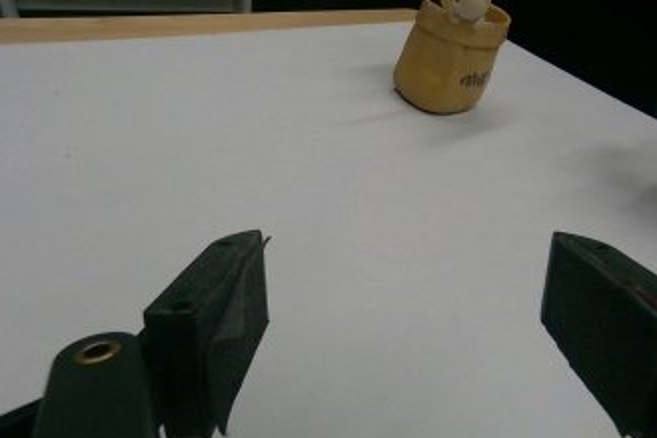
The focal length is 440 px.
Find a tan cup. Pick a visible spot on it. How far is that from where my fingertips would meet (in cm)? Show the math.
Where the fingertips would meet: pixel (400, 269), depth ≈ 11.4 cm
Tan cup: pixel (444, 67), depth ≈ 34.8 cm
Ahead = object depth - fingertip depth = 34.8 - 11.4 = 23.4 cm
Right of the fingertips ≈ 5.5 cm
Down from the fingertips ≈ -14.7 cm
Distance = √(ahead² + right² + down²) = √(23.4² + 5.5² + (-14.7)²) = 28.2 cm
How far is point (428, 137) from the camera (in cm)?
34.9
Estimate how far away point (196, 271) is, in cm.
7.7
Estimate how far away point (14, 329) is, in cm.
16.5
